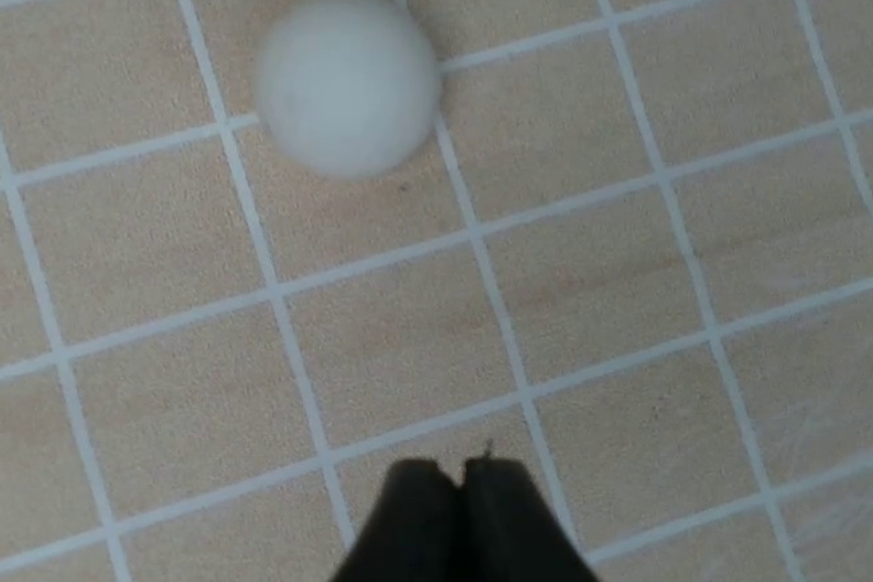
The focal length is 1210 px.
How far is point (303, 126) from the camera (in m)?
0.247
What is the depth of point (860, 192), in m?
0.296
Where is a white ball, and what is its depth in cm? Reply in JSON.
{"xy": [350, 75], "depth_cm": 24.5}
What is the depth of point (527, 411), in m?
0.276
